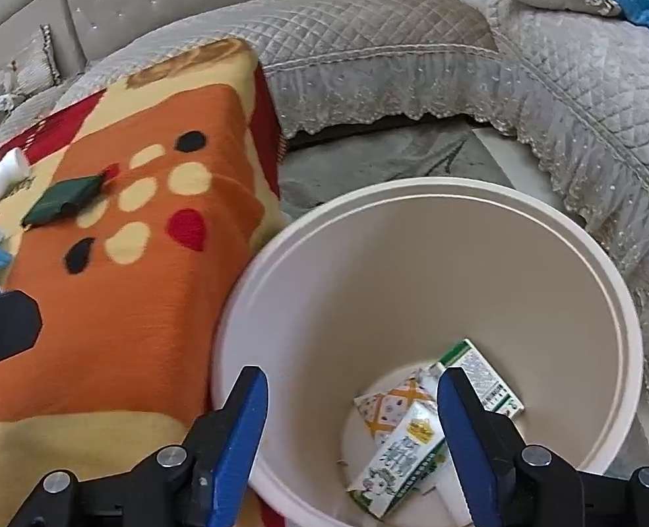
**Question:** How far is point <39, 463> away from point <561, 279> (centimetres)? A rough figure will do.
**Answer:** ~34 cm

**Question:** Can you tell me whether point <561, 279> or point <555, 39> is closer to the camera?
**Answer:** Should be point <561, 279>.

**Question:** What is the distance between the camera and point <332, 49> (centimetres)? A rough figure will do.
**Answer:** About 91 cm.

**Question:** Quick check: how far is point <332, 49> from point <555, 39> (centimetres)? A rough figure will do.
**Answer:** The distance is about 52 cm.

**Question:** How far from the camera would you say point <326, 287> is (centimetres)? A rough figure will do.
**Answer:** 34 cm or so.

